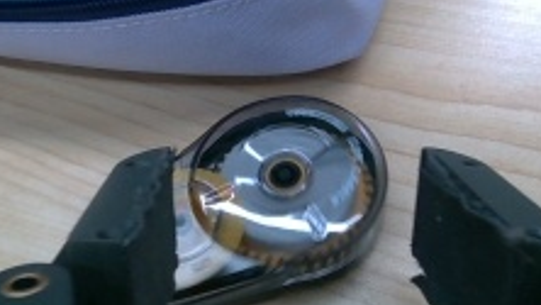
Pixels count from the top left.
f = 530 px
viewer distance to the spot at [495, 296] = 7.3 centimeters
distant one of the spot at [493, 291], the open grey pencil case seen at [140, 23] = the open grey pencil case seen at [140, 23]
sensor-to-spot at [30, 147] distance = 15.9 centimeters
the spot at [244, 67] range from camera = 14.7 centimeters
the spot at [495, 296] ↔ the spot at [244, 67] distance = 9.4 centimeters
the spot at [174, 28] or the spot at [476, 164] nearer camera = the spot at [476, 164]
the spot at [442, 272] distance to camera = 8.8 centimeters
